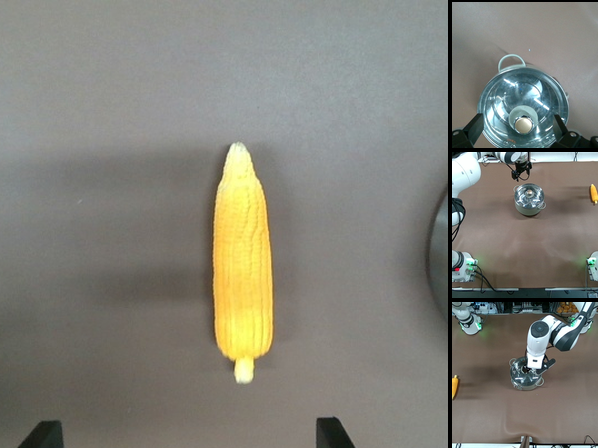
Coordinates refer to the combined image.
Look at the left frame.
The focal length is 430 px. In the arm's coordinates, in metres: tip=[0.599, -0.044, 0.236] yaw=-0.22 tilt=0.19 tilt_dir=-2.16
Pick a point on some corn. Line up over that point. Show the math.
Corn: at (244, 268)
Where the gripper would land: (219, 272)
Error right in the image: about 0.020 m
Error up in the image: about 0.005 m
Image right, in the arm's axes = (cos(yaw), sin(yaw)) = (cos(-0.22), sin(-0.22)) = (0.976, -0.218)
Image up, in the arm's axes = (-sin(yaw), cos(yaw)) = (0.218, 0.976)
Move = error right * image right + error up * image up = 0.020 * (0.976, -0.218) + 0.005 * (0.218, 0.976) = (0.021, 0.001) m
New position = tip + move = (0.599, -0.044) + (0.021, 0.001) = (0.620, -0.043) m
Distance to move = sqrt(0.021^2 + 0.001^2) = 0.021 m
Lined up to begin with (within 0.02 m)? 0.021 >= 0.02, so no
